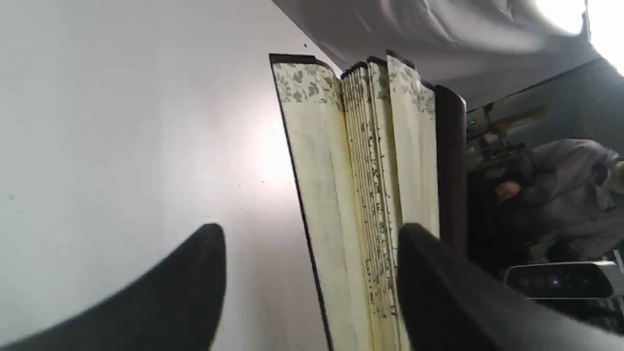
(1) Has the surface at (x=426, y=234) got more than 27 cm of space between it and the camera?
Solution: No
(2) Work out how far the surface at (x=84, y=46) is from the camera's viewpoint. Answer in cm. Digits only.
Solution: 25.0
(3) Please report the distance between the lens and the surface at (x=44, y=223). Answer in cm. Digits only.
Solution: 19.5
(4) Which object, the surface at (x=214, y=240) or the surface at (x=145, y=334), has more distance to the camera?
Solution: surface at (x=214, y=240)
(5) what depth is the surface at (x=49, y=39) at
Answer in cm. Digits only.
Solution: 23.1
